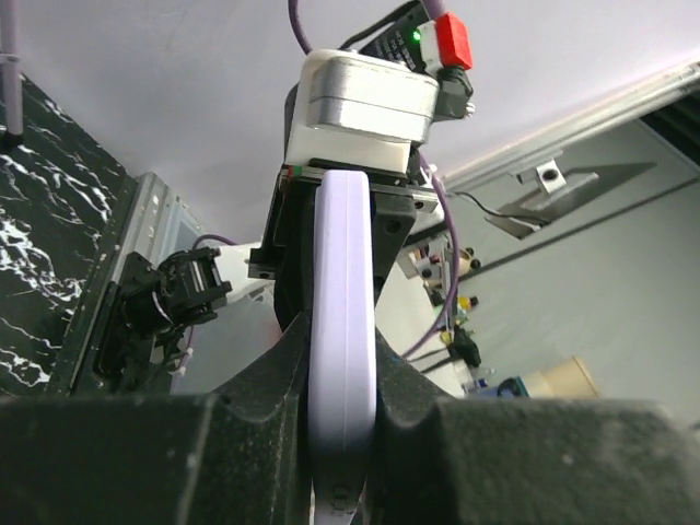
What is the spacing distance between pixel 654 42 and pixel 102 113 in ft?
2.883

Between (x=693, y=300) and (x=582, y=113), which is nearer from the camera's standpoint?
(x=582, y=113)

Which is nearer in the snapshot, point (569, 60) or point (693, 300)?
point (569, 60)

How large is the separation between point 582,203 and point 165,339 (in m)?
0.684

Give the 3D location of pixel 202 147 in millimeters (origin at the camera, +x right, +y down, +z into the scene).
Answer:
(-233, -199, 714)

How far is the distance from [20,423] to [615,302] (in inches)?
116.98

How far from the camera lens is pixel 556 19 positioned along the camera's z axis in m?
0.633

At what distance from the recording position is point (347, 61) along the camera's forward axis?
15.3 centimetres

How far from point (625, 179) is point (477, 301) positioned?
7.379 feet

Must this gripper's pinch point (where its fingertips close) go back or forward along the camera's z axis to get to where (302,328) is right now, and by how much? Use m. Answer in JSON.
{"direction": "back", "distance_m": 0.031}

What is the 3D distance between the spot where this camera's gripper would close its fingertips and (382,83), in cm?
8.7

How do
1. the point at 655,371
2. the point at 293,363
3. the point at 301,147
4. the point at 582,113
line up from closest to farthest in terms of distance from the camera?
the point at 293,363 → the point at 301,147 → the point at 582,113 → the point at 655,371

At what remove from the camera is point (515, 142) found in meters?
0.792

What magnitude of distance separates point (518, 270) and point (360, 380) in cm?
301.8

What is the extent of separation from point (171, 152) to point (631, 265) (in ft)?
9.151

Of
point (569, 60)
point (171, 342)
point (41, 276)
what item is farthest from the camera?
point (569, 60)

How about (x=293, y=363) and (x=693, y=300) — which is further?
(x=693, y=300)

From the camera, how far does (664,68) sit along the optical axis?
0.725 meters

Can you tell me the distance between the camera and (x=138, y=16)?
0.554 metres

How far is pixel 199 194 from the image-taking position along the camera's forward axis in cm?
79.1

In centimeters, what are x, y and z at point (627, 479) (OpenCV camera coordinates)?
(2.0, 1.5, 3.0)

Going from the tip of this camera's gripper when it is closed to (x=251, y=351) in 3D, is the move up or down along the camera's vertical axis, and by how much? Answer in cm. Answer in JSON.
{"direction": "down", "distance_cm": 14.5}

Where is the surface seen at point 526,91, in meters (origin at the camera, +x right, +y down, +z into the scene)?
(0.313, -0.296, 0.721)

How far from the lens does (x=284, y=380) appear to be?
0.084 meters

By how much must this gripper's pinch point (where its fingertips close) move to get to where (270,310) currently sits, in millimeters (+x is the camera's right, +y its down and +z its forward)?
(-160, 82, 825)

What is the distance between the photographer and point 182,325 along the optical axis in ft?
1.765

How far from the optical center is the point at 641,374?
7.371ft
